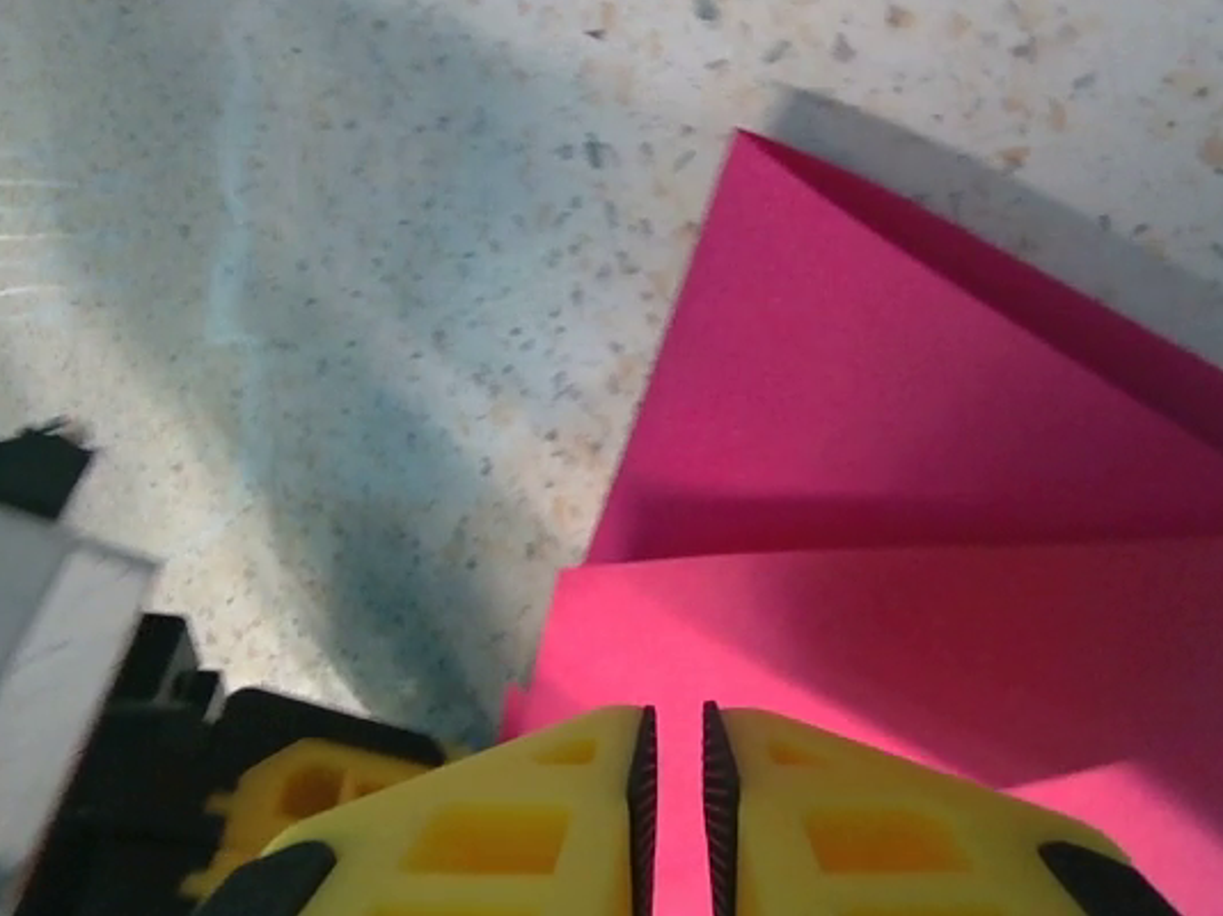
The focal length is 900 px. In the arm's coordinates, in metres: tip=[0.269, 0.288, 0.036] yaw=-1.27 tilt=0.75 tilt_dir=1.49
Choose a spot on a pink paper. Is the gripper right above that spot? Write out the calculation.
Pink paper: at (1185, 695)
Where the gripper would land: (815, 662)
Error right in the image ≈ 0.041 m
Error up in the image ≈ 0.010 m (measured in the arm's xy plane; from this camera angle, the point appears below the landing spot)
Image right, in the arm's axes = (cos(yaw), sin(yaw)) = (cos(-1.27), sin(-1.27)) = (0.296, -0.955)
Image up, in the arm's axes = (-sin(yaw), cos(yaw)) = (0.955, 0.296)
Move = error right · image right + error up · image up = 0.041 · (0.296, -0.955) + 0.010 · (0.955, 0.296) = (0.022, -0.036) m
New position = tip + move = (0.269, 0.288) + (0.022, -0.036) = (0.291, 0.252) m
Length of the move = √(0.022² + (-0.036)²) = 0.042 m
Lined up (within 0.02 m)? 0.042 ≥ 0.02, so no
